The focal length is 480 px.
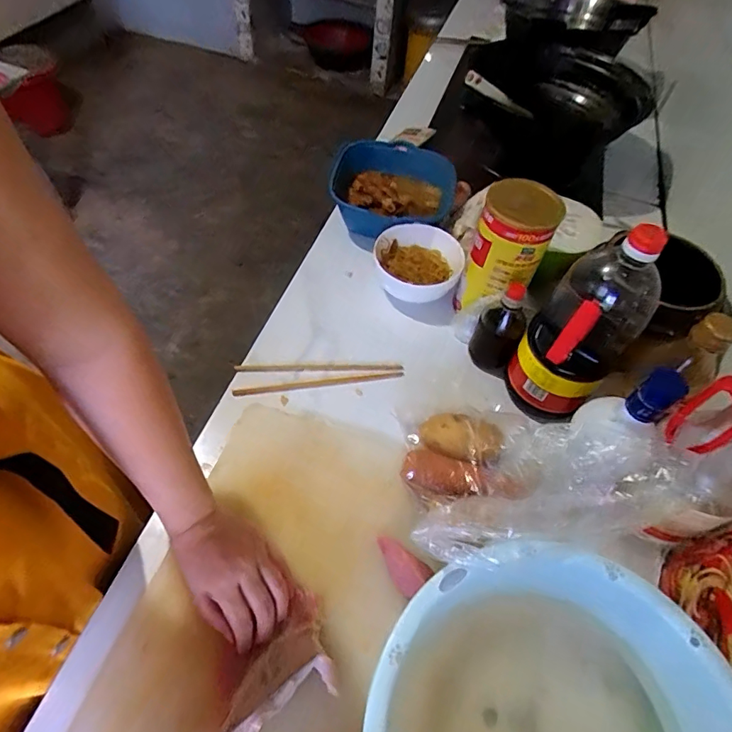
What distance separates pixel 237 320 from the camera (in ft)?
5.018

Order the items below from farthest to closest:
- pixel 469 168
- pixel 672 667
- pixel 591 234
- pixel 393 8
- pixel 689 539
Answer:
pixel 393 8, pixel 469 168, pixel 591 234, pixel 689 539, pixel 672 667

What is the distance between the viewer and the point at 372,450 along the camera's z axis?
59.6 centimetres

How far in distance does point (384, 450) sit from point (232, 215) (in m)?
1.678

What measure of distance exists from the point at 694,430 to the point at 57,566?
0.636m

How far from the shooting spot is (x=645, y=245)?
462 mm

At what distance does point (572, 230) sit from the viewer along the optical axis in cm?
76.5

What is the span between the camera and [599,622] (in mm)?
456

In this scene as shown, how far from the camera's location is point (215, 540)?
46.2 cm

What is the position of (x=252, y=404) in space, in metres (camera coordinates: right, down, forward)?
(-0.152, 0.052, 0.634)

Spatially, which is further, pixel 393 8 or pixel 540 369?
pixel 393 8

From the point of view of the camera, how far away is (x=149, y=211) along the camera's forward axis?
6.334 feet

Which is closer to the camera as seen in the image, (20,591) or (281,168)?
(20,591)

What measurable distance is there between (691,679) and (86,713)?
1.818 feet

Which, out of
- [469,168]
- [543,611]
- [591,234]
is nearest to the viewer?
[543,611]

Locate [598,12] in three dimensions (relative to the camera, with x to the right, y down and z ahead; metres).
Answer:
(0.556, -0.847, 1.138)

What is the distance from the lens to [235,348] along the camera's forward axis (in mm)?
1514

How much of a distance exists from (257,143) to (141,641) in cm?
215.7

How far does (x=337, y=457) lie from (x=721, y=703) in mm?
422

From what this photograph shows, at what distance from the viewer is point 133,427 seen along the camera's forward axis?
41.1 cm

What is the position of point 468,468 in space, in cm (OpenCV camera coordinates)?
(11.8, 11.8, 54.8)

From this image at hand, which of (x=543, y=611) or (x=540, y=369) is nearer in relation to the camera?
(x=543, y=611)

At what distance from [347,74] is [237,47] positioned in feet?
1.751
